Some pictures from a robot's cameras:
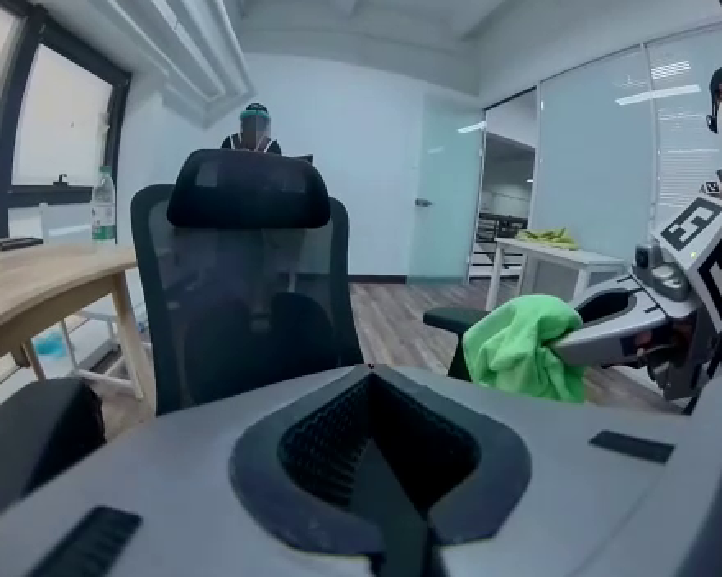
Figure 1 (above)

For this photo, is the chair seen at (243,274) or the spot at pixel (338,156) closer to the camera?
Depth-wise, of the chair seen at (243,274) and the spot at pixel (338,156), the nearer is the chair seen at (243,274).

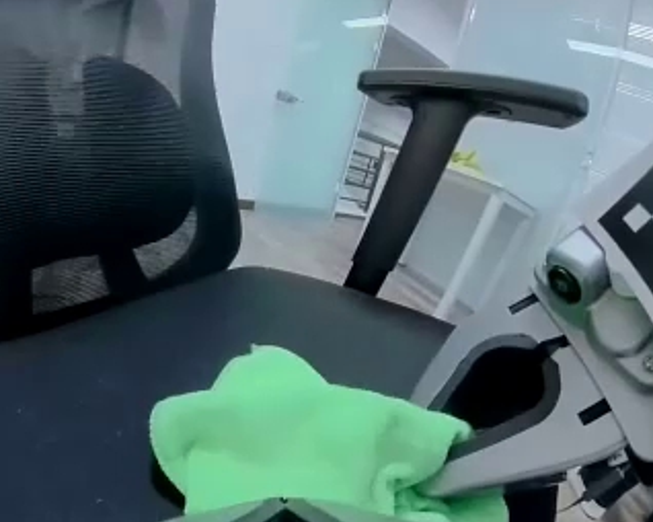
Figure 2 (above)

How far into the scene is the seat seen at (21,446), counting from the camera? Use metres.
Seen from the camera, the seat seen at (21,446) lies at a depth of 0.10 m.

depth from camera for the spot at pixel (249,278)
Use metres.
From the lens, the spot at pixel (249,278) is about 0.38 m away.

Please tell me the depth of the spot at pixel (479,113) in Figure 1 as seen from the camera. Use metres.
Looking through the camera, the spot at pixel (479,113) in Figure 1 is about 2.66 m away.

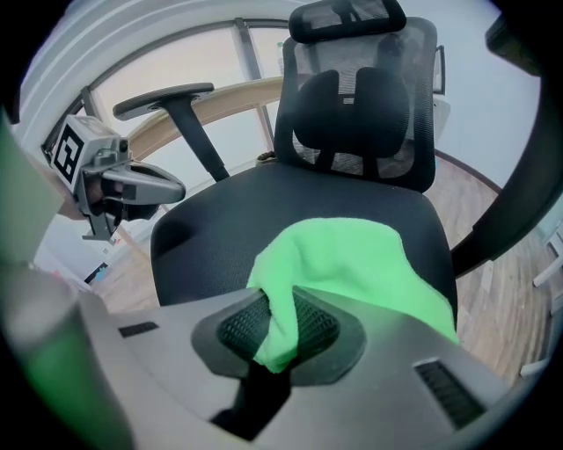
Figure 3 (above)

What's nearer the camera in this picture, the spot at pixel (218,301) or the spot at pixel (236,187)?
Of the spot at pixel (218,301) and the spot at pixel (236,187), the lower depth value goes to the spot at pixel (218,301).

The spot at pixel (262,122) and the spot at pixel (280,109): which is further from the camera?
Comparing the spot at pixel (262,122) with the spot at pixel (280,109), the object at greater depth is the spot at pixel (262,122).

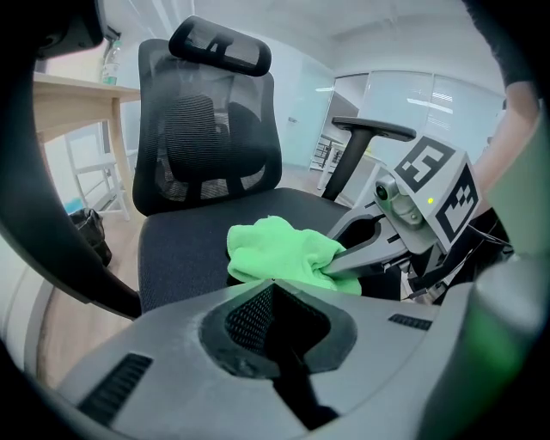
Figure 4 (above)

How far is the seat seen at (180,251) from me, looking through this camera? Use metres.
The depth of the seat seen at (180,251) is 0.15 m.

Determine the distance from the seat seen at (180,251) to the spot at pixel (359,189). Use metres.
A straight line from the seat seen at (180,251) to the spot at pixel (359,189) would be 2.48 m long.

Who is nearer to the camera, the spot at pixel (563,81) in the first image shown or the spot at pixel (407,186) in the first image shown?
Checking the spot at pixel (563,81) in the first image shown against the spot at pixel (407,186) in the first image shown, the one with less depth is the spot at pixel (563,81) in the first image shown.

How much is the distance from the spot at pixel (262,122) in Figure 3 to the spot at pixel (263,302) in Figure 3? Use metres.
The estimated distance from the spot at pixel (263,302) in Figure 3 to the spot at pixel (262,122) in Figure 3 is 1.81 m.

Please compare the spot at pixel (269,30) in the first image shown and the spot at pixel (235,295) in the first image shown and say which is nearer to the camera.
Of the two, the spot at pixel (269,30) in the first image shown and the spot at pixel (235,295) in the first image shown, the one nearest the camera is the spot at pixel (235,295) in the first image shown.

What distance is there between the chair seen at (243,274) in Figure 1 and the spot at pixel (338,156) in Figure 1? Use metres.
The distance of the chair seen at (243,274) in Figure 1 from the spot at pixel (338,156) in Figure 1 is about 2.54 m.

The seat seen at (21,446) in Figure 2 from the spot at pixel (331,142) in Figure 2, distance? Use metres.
A string stretched from the seat seen at (21,446) in Figure 2 to the spot at pixel (331,142) in Figure 2 would measure 3.39 m.

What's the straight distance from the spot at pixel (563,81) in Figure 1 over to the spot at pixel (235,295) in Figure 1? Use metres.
The real-world distance between the spot at pixel (563,81) in Figure 1 and the spot at pixel (235,295) in Figure 1 is approximately 3.08 m.

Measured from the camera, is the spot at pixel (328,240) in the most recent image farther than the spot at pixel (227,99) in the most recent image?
no

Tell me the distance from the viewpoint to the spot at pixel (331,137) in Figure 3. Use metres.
The z-distance from the camera to the spot at pixel (331,137) in Figure 3 is 0.32 m.

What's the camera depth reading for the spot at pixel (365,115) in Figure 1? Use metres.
From where the picture was taken, the spot at pixel (365,115) in Figure 1 is about 2.46 m away.

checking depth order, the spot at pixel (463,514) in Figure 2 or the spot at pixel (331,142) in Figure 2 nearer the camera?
Between the spot at pixel (331,142) in Figure 2 and the spot at pixel (463,514) in Figure 2, the nearer to the camera turns out to be the spot at pixel (463,514) in Figure 2.

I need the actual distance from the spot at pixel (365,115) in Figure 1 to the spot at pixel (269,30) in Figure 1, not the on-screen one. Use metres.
Measured in 3D, the distance from the spot at pixel (365,115) in Figure 1 to the spot at pixel (269,30) in Figure 1 is 1.67 m.

